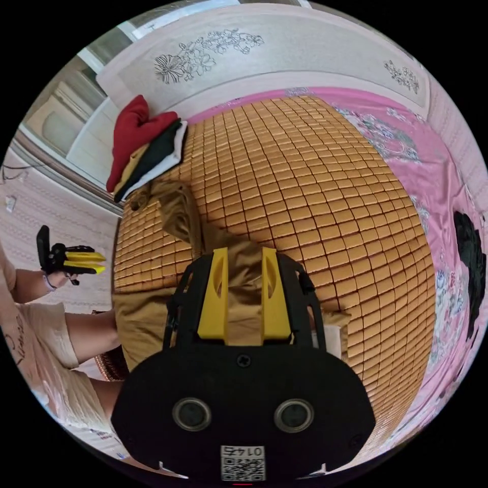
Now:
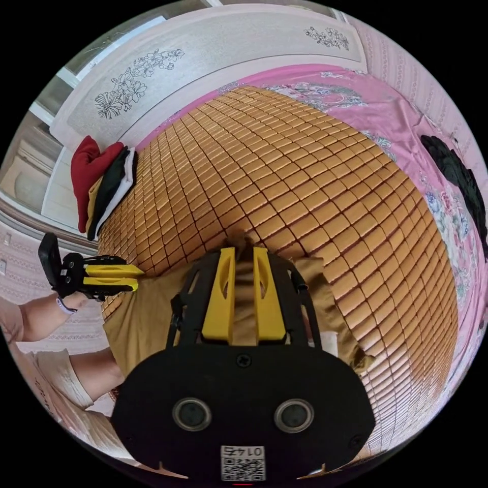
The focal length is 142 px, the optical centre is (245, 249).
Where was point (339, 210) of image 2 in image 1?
[371, 269]
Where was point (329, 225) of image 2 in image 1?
[360, 279]
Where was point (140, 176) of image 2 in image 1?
[189, 156]
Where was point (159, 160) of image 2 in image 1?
[214, 146]
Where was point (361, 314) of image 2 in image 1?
[356, 350]
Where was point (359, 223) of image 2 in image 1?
[380, 283]
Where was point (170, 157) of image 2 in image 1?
[228, 149]
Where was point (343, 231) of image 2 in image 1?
[368, 287]
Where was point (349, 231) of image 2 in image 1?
[372, 288]
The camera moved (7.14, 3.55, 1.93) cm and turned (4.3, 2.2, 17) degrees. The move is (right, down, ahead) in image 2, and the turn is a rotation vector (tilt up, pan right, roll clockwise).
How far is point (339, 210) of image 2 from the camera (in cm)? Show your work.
Match in image 1: (371, 269)
Lens distortion: too large to triangulate
Estimated depth ≈ 15.9 cm
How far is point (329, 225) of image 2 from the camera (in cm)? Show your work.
Match in image 1: (360, 279)
Lens distortion: too large to triangulate
Estimated depth ≈ 15.9 cm
